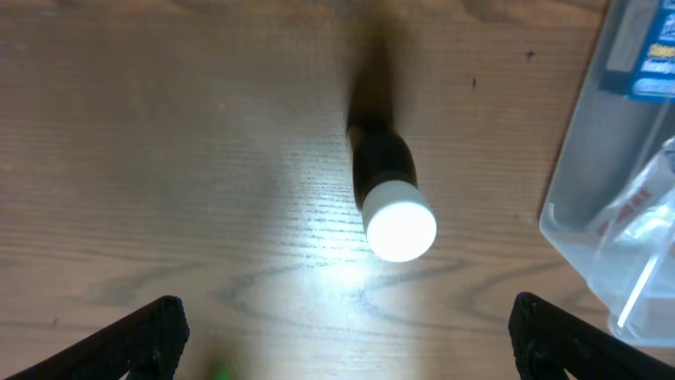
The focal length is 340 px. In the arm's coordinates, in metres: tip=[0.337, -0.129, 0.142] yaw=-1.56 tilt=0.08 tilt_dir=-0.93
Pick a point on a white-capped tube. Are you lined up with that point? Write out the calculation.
White-capped tube: at (396, 206)
Where the gripper would land: (325, 150)
Error right in the image ≈ 0.026 m
Error up in the image ≈ 0.010 m (as if seen from straight overhead; perspective puts the point's pixel below the landing spot)
Image right, in the arm's axes = (cos(yaw), sin(yaw)) = (cos(-1.56), sin(-1.56)) = (0.011, -1.000)
Image up, in the arm's axes = (-sin(yaw), cos(yaw)) = (1.000, 0.011)
Move = error right * image right + error up * image up = 0.026 * (0.011, -1.000) + 0.010 * (1.000, 0.011) = (0.010, -0.026) m
Goal = tip + move = (0.337, -0.129) + (0.010, -0.026) = (0.347, -0.155) m
Distance to move = sqrt(0.010^2 + (-0.026)^2) = 0.028 m
Lined up (within 0.02 m)? 0.028 >= 0.02, so no
